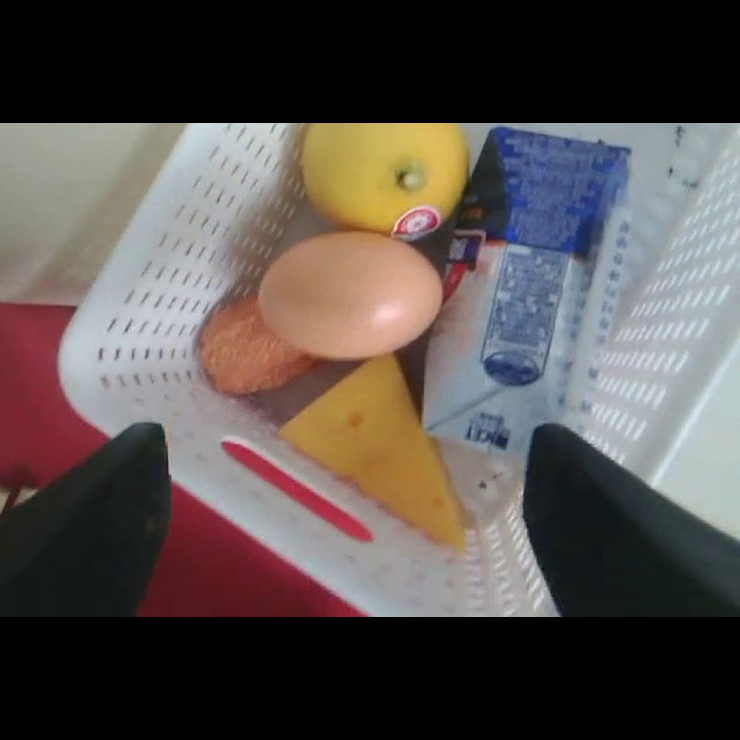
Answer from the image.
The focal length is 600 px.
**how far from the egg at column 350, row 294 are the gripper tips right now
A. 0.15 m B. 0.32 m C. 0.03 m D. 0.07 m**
D

